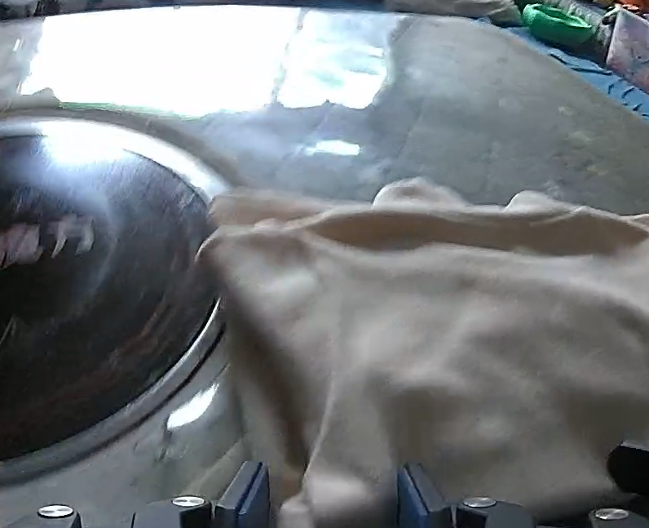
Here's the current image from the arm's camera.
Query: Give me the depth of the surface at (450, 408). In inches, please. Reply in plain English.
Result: The z-distance from the camera to the surface at (450, 408) is 7.0in.
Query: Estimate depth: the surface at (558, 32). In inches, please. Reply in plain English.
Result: The range from the camera to the surface at (558, 32) is 78.2in.
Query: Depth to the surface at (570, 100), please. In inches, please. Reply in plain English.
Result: The camera sees the surface at (570, 100) at a depth of 21.3in.
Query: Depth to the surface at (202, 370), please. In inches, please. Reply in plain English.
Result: Seen from the camera, the surface at (202, 370) lies at a depth of 8.2in.
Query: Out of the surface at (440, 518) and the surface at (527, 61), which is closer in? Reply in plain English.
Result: Out of the surface at (440, 518) and the surface at (527, 61), closest to the camera is the surface at (440, 518).
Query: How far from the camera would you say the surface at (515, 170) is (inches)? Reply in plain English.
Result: Along the camera's viewing axis, the surface at (515, 170) is 15.2in out.
